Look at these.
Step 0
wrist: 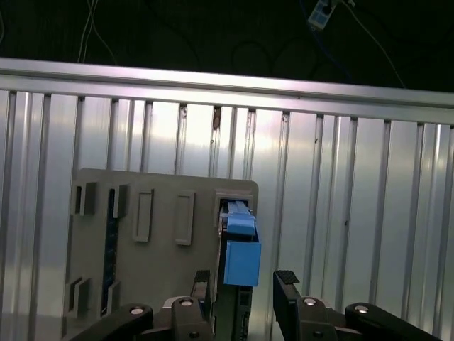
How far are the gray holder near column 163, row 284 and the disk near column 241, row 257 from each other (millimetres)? Roughly 189 millimetres.
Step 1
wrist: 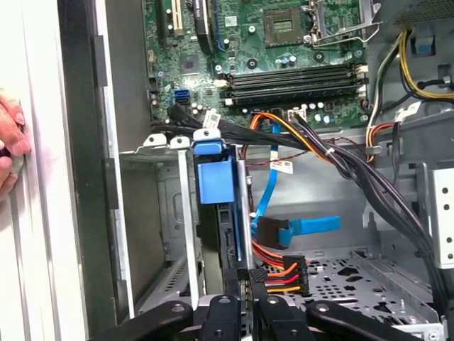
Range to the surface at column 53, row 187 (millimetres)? Roughly 353 millimetres.
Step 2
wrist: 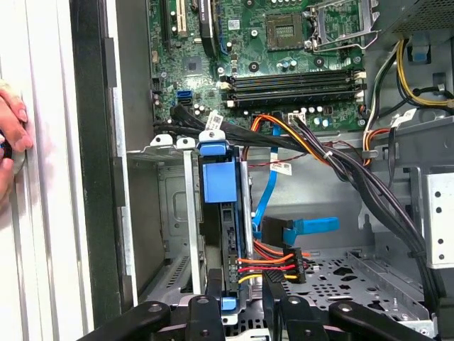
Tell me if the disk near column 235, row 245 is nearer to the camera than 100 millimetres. No.
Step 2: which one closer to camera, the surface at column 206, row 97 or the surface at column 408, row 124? The surface at column 408, row 124.
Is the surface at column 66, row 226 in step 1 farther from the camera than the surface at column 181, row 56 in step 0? No.
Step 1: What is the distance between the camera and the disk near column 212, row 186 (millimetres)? Roughly 181 millimetres.
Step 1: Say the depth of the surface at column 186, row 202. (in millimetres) Roughly 185 millimetres.
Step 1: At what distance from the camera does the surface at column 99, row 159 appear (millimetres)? Roughly 168 millimetres.
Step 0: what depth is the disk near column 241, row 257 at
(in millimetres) Roughly 168 millimetres.
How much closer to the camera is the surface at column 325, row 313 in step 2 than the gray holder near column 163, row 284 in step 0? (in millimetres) 208 millimetres.
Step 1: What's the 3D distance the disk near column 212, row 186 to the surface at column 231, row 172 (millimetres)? Roughly 15 millimetres.
